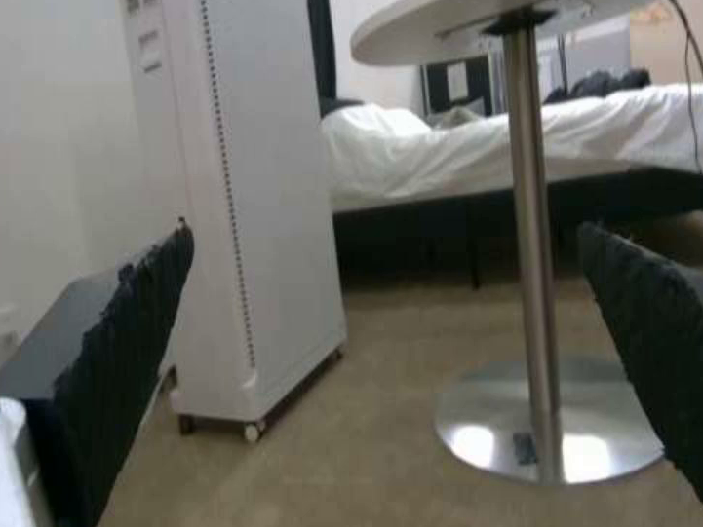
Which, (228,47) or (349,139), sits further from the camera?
(349,139)

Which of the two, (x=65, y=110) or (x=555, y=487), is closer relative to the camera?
(x=555, y=487)

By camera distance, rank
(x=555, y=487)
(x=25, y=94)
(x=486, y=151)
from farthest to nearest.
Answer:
(x=486, y=151)
(x=25, y=94)
(x=555, y=487)

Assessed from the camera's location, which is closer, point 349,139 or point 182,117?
point 182,117

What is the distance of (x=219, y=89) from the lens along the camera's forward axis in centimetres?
114.7

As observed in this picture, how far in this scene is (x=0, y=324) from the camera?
47.80 inches

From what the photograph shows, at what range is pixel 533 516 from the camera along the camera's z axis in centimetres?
85.6

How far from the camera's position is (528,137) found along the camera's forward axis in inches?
41.12

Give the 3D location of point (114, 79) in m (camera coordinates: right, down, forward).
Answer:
(-0.784, -0.459, 1.537)

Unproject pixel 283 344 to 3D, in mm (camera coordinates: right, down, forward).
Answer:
(-194, 171, 1352)

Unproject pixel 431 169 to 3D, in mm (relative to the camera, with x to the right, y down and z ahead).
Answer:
(354, -313, 2075)

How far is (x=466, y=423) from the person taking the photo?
1.151 meters

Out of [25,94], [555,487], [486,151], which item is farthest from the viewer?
[486,151]

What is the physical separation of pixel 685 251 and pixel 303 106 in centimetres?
159.1

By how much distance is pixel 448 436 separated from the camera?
110.8 cm

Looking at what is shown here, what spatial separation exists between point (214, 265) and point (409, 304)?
1070 mm

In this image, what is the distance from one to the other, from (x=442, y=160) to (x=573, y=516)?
1.388 m

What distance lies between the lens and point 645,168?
5.839 feet

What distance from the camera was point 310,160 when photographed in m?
1.502

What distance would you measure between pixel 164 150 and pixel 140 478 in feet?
2.084

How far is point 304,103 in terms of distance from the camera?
1.485m

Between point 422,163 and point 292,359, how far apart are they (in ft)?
3.318

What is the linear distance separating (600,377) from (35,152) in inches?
62.60
